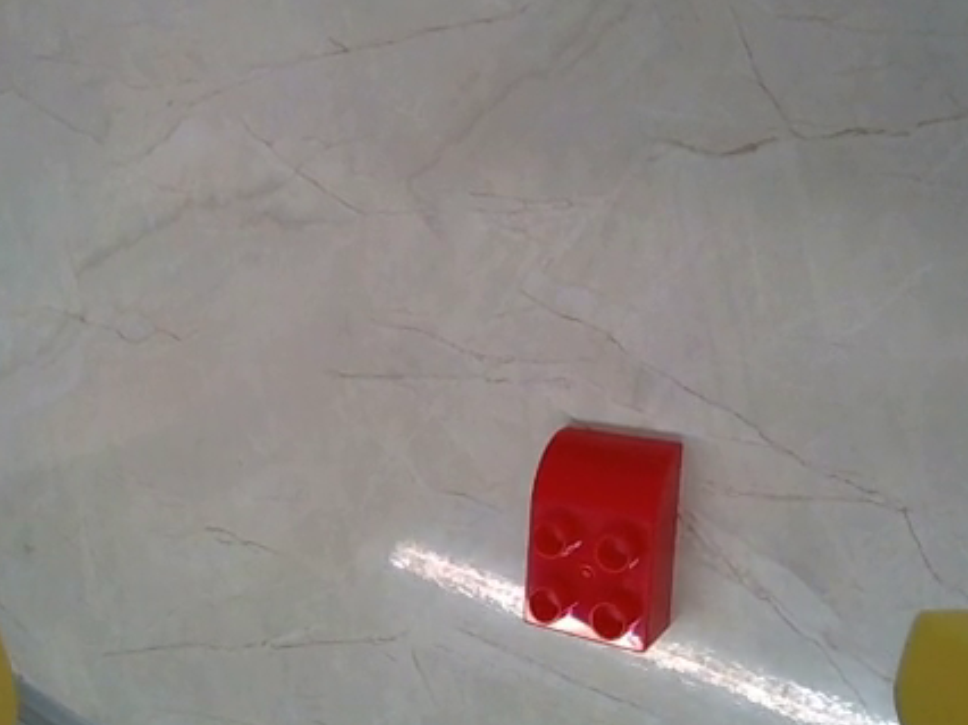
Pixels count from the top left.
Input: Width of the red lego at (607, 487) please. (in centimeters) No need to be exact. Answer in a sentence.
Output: For the red lego at (607, 487), the width is 3 centimeters.
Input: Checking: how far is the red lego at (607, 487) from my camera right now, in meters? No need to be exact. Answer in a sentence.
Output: The red lego at (607, 487) is at a depth of 0.21 meters.
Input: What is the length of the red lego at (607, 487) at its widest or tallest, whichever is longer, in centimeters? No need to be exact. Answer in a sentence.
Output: At its longest, the red lego at (607, 487) measures roughly 5 centimeters.
